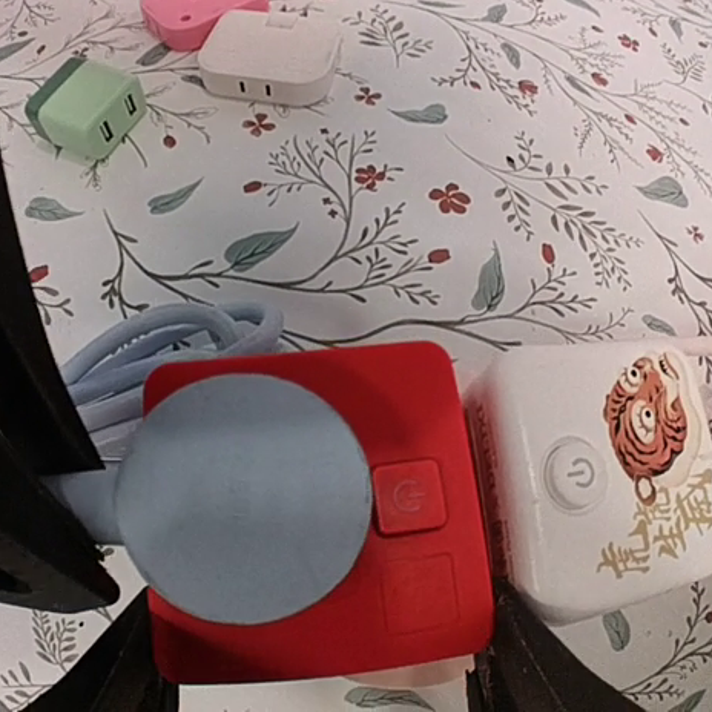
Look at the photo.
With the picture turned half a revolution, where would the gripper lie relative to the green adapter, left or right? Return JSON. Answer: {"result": "left"}
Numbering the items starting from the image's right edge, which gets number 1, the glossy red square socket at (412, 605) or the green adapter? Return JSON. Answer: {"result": "the glossy red square socket"}
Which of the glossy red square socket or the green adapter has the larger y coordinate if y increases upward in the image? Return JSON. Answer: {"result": "the green adapter"}
